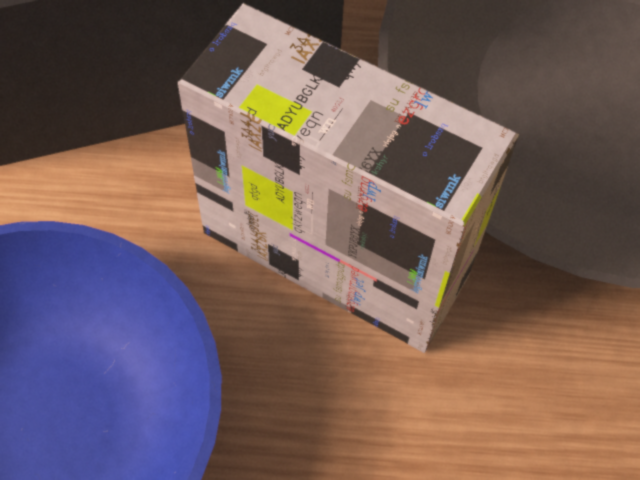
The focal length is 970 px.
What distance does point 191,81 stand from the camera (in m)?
0.23

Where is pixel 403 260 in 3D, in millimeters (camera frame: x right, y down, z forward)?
(21, 5, 247)

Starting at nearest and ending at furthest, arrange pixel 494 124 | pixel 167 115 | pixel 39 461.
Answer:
pixel 494 124, pixel 39 461, pixel 167 115

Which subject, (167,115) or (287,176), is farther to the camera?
(167,115)

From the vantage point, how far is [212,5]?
0.28m

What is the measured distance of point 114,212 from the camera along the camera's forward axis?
0.31 metres

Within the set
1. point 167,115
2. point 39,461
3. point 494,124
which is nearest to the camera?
point 494,124

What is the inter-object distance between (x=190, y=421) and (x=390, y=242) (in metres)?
0.07

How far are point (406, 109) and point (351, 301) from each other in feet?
0.24

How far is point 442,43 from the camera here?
328 mm

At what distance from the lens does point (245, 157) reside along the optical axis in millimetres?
248

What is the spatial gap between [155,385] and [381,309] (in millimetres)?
67

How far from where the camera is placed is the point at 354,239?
25.2cm

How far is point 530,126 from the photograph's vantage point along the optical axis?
1.055 ft

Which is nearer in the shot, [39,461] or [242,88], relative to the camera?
[242,88]

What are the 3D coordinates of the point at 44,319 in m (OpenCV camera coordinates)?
(-0.080, 0.023, 0.282)

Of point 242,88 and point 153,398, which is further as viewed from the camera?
point 153,398

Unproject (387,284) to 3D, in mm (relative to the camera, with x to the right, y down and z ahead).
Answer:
(18, 12, 263)

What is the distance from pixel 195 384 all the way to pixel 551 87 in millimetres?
160

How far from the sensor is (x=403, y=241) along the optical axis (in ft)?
0.78

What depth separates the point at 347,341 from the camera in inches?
11.34

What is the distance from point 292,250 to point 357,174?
0.191 ft
